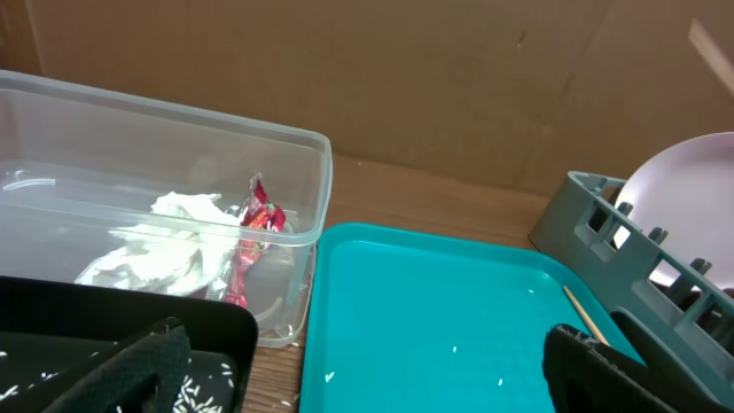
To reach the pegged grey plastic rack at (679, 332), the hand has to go right.
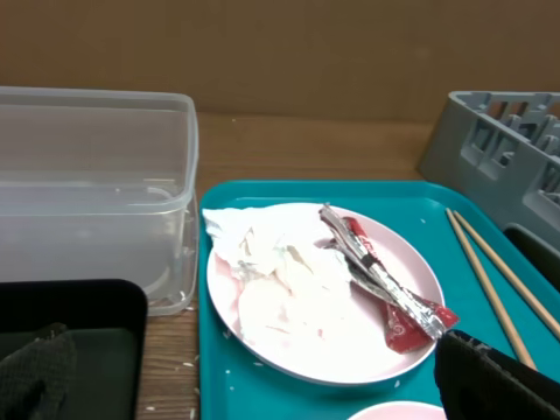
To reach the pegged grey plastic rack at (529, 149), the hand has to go right.
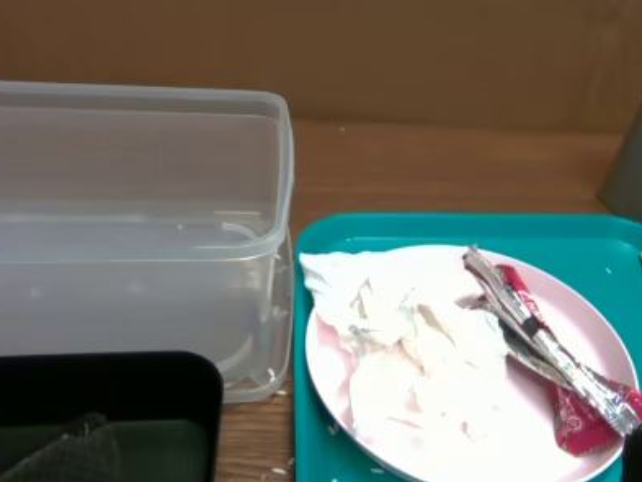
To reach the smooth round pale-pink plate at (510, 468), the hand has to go right.
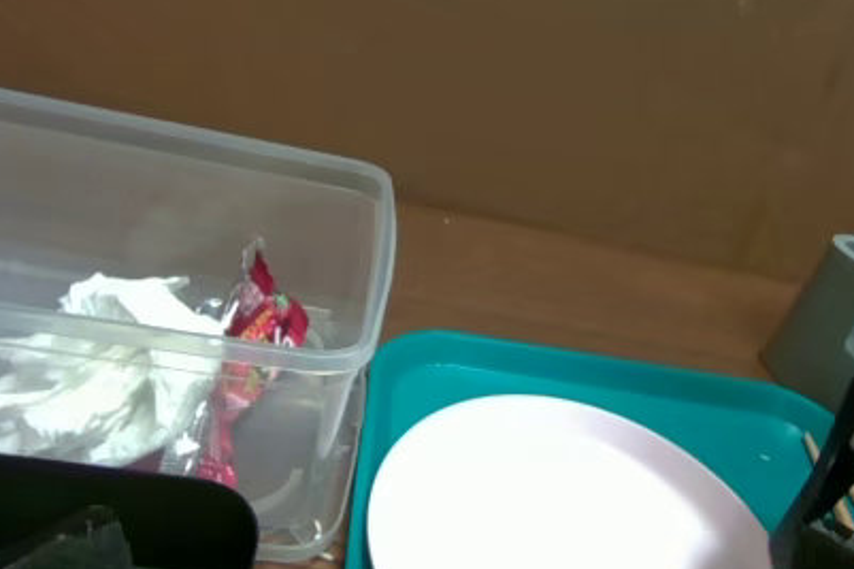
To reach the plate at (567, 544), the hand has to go right.
